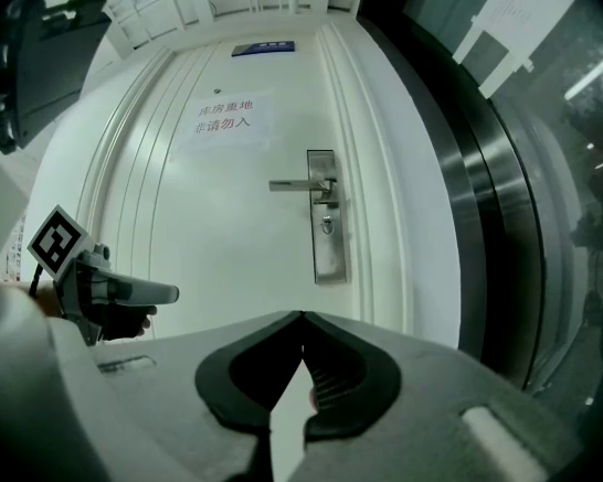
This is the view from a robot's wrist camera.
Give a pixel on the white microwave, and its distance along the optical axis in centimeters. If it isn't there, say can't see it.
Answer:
can't see it
Give the depth of the point at <286, 90> relative to the camera. Measure in centimeters. Digits only.
Answer:
41.3
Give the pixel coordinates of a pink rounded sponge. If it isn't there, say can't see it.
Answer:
can't see it
